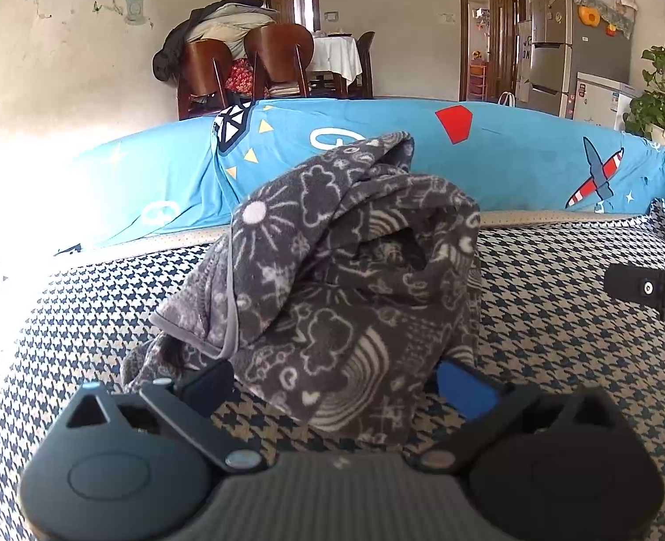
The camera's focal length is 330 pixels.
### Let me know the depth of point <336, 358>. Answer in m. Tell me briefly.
Close to 0.190 m.

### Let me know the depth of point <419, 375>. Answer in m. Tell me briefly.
Close to 0.215 m.

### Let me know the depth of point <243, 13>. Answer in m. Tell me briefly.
Close to 1.220 m.

